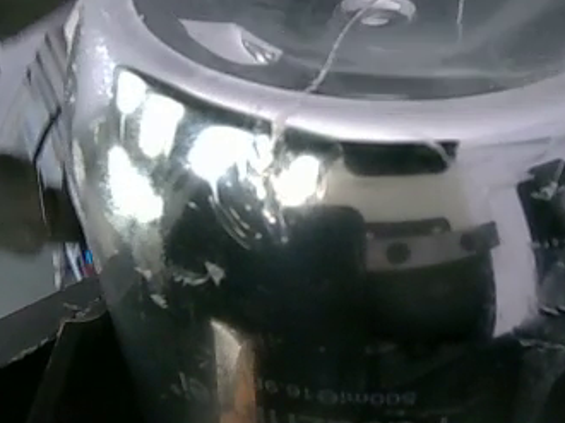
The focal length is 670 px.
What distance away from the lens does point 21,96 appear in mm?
942

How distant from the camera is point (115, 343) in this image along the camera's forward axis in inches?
3.99

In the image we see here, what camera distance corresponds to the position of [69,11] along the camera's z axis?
445 millimetres

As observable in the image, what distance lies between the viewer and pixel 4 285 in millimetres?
913

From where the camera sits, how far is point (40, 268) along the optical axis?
0.85 metres

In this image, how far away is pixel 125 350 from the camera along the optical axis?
0.10 m
